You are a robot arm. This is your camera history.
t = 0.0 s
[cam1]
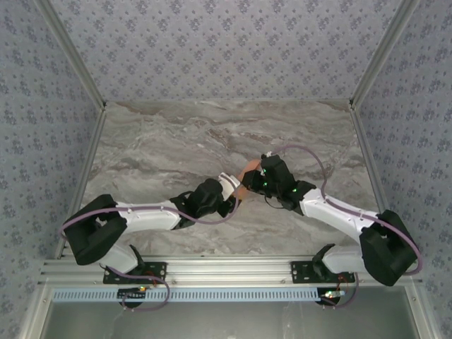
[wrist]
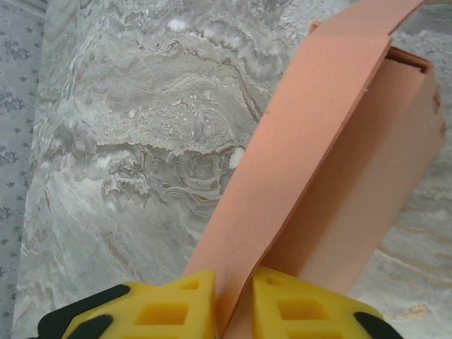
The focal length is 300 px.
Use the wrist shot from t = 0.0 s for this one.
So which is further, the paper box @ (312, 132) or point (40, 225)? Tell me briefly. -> Point (40, 225) is farther.
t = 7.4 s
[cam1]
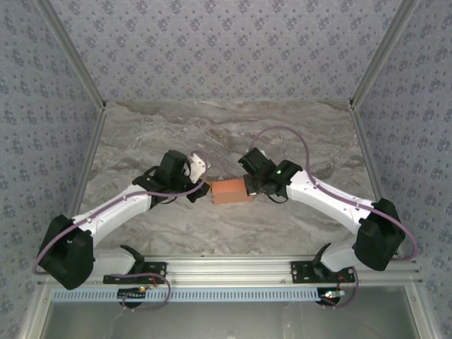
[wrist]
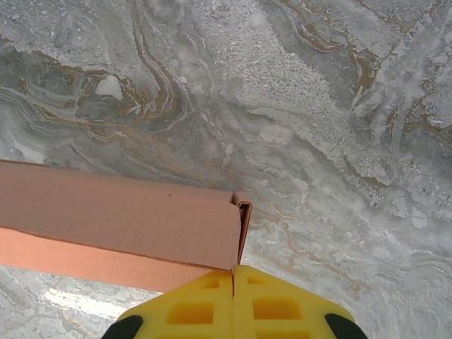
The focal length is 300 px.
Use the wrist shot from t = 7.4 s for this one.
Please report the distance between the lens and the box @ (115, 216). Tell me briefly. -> Estimated at 4.2 inches.
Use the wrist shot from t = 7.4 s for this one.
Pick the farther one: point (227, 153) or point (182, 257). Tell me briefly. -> I think point (227, 153).
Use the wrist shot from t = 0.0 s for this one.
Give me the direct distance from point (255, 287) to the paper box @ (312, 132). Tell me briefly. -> Looks like 1.7 inches.
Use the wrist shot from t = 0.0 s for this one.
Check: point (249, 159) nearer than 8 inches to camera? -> Yes.
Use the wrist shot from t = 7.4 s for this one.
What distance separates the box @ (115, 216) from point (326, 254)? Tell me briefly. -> They're about 6.6 inches apart.
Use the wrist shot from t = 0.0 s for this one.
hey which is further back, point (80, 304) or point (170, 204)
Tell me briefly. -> Farther: point (170, 204)
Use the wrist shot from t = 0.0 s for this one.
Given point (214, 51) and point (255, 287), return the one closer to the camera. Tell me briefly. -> The nearer one is point (255, 287).
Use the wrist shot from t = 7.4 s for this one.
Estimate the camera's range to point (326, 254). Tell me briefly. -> Roughly 8.6 inches.
